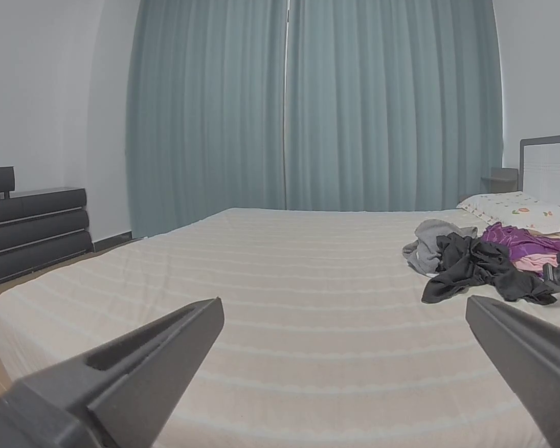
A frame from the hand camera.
Is pixel (320, 375) nearer to the camera than pixel (399, 110), or the other way round?
1. pixel (320, 375)
2. pixel (399, 110)
1
closest to cam between pixel (144, 178) and pixel (310, 359)?
1. pixel (144, 178)
2. pixel (310, 359)
2
Guess how far pixel (347, 367) is from the lens.
1. 80.2 cm
2. 40.4 cm
3. 159.3 cm
4. 316.4 cm
2
Pixel (404, 250) vs pixel (207, 21): is the first one farther from the camera?
1. No
2. Yes
1
Distance from pixel (310, 359) to pixel (207, 21)?
1. 148.7 cm
2. 254.5 cm
2
How far from pixel (144, 178) is pixel (404, 250)?
1. 1016.9 cm
2. 239.1 cm
3. 493.1 cm
4. 2097.3 cm
2
